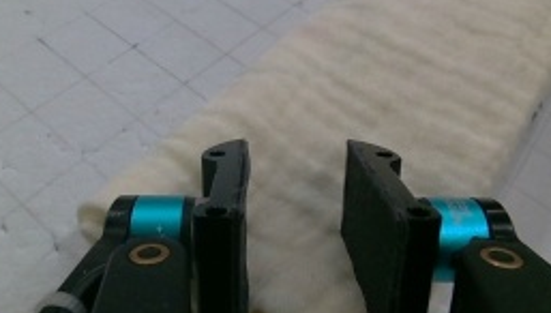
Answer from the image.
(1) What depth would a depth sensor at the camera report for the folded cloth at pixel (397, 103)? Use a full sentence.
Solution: The distance from the camera to the folded cloth at pixel (397, 103) is 13.8 centimetres.
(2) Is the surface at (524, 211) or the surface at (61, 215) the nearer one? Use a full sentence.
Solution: Of the surface at (524, 211) and the surface at (61, 215), the lower depth value goes to the surface at (61, 215).
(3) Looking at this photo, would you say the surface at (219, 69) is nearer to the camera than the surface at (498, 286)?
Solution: no
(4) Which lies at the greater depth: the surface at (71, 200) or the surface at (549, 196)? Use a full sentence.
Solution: In terms of distance to the camera, between the surface at (71, 200) and the surface at (549, 196) the larger belongs to the surface at (549, 196).
